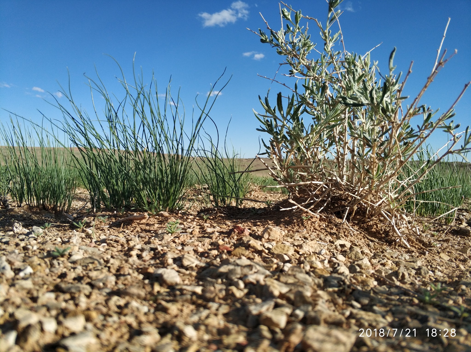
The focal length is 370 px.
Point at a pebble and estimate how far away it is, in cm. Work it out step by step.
Position in the image: (74, 288)
Edges: (57, 286), (91, 290)
Size in the image = √((91 − 57)² + (290 − 286)²) = 34 px
Physical size ≈ 2.0 cm
Distance from the camera = focal length × physical size / size in the image = 370 × 2.0 / 34 = 21.8 cm
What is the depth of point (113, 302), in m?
0.211
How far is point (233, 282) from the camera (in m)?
0.239
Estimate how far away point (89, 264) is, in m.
0.256
